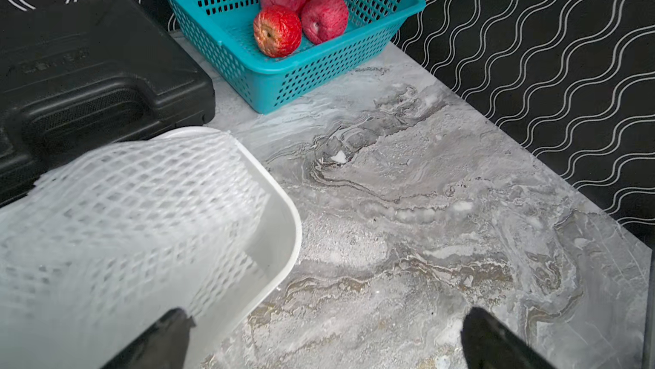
Operator: Is the round red apple at [277, 24] still farther away than 19 cm along the line the tool tip is pointing? Reply YES or NO.
Robot: YES.
Operator: Shift needed to aim at the round red apple at [277, 24], excluding any forward motion in centimeters? Leave out the unit. Count right and up as positive.
Robot: [-7.4, +7.1]
